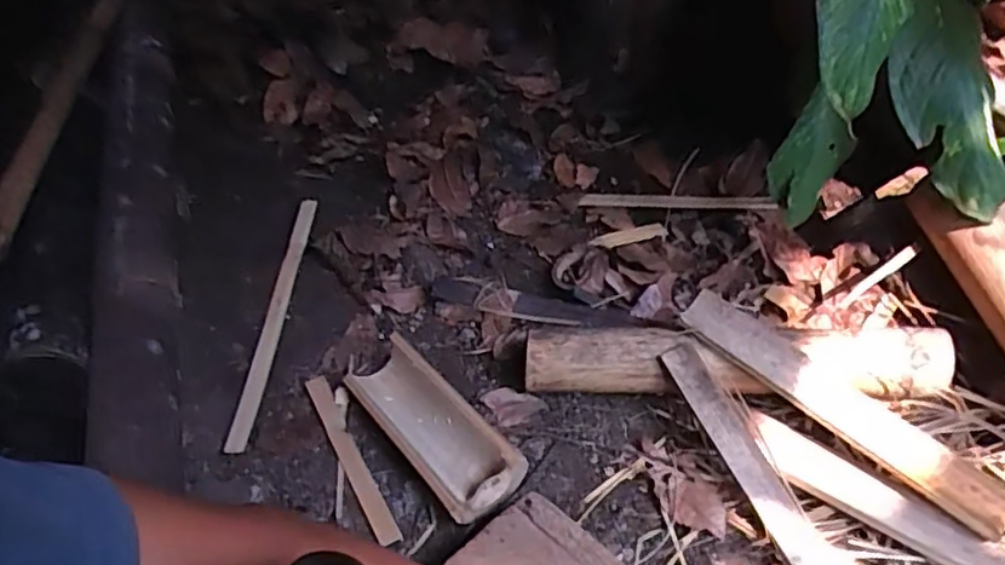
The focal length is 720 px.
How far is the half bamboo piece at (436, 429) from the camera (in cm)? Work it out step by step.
Edge pixels: (390, 336), (515, 490)
Physical size ≈ 21.5 cm
Size in pixels = sqrt((515 - 390)^2 + (490 - 336)^2) = 198 px
Distance = focal length * physical size / size in pixels = 720 * 21.5 / 198 = 78.2 cm
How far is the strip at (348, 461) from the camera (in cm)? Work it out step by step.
Edge pixels: (311, 378), (392, 544)
Physical size ≈ 20.5 cm
Size in pixels = sqrt((392 - 311)^2 + (544 - 378)^2) = 185 px
Distance = focal length * physical size / size in pixels = 720 * 20.5 / 185 = 79.8 cm
